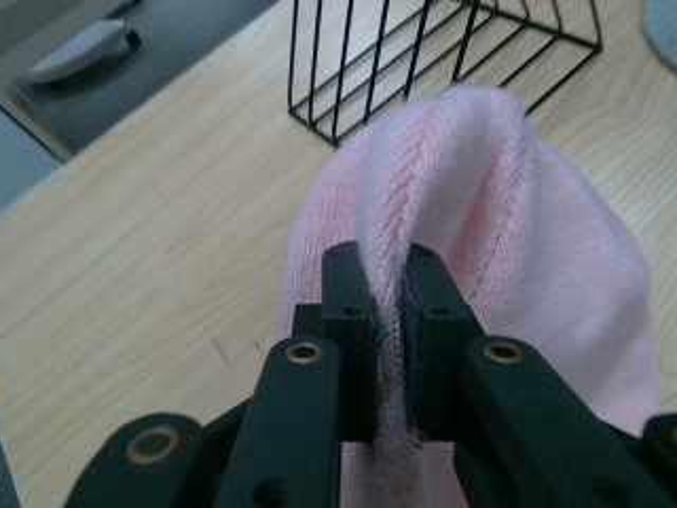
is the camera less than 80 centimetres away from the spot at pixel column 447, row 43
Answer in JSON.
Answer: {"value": true}
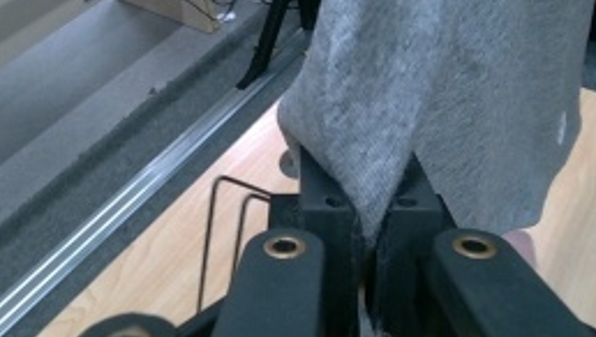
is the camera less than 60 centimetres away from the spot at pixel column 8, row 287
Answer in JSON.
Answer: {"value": false}
